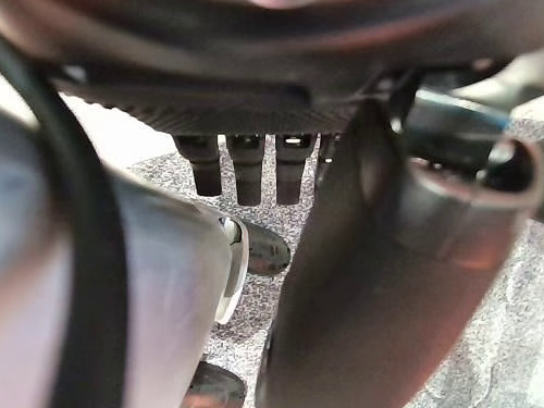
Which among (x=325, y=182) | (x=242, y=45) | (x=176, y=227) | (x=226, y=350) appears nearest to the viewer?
(x=242, y=45)

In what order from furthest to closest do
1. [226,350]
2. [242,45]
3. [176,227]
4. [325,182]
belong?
[226,350] > [176,227] > [325,182] > [242,45]

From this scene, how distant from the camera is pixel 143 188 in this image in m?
0.11

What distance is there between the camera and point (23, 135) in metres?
0.07

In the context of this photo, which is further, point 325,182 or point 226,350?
point 226,350

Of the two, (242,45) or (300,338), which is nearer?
(242,45)

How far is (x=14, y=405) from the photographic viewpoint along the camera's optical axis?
0.06m

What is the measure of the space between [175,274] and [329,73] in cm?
8.5

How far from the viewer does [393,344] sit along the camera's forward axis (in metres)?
0.07

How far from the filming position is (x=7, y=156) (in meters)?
0.06

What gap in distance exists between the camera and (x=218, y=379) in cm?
47.4

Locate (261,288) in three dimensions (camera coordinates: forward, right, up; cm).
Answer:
(51.9, -1.8, -13.7)

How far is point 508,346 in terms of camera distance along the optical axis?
0.57m

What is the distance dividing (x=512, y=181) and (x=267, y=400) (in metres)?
0.10

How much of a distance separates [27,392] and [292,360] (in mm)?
62

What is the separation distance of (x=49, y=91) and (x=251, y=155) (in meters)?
0.09

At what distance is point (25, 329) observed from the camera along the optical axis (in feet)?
0.20

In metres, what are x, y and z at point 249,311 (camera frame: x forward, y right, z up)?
(0.516, -0.037, -0.174)

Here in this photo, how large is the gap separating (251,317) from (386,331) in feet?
1.56

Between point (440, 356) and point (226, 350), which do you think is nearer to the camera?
point (440, 356)

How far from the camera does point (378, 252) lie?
0.199 ft

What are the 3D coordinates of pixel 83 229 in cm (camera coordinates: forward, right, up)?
(7.6, -4.5, -0.6)

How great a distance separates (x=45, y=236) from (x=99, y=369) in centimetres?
3.5
